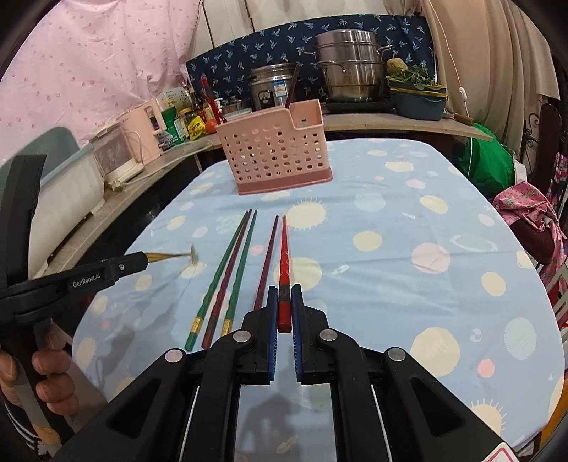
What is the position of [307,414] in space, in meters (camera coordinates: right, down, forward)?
(0.016, 0.132, 0.125)

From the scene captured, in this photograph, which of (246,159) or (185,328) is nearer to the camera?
(185,328)

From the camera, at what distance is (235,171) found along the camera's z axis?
0.40 m

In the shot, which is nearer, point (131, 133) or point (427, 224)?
point (427, 224)

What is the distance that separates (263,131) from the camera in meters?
0.33

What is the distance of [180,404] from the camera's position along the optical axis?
47mm

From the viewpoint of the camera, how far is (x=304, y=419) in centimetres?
12.3

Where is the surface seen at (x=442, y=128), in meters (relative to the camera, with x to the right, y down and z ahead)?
(0.506, -0.354, 0.509)

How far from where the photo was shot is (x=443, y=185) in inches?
11.99

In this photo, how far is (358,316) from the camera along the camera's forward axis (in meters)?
0.18

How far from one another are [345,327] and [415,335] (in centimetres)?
6.4

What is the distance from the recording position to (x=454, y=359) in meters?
0.12

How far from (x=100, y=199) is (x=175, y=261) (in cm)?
41.4

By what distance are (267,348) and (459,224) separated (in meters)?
0.30

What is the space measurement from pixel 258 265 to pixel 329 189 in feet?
0.59

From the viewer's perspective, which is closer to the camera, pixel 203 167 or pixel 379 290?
pixel 379 290

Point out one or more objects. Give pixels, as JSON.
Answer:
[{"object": "green bag", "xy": [493, 160]}, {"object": "bright red chopstick", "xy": [284, 249]}]

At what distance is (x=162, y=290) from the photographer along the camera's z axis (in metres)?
0.26
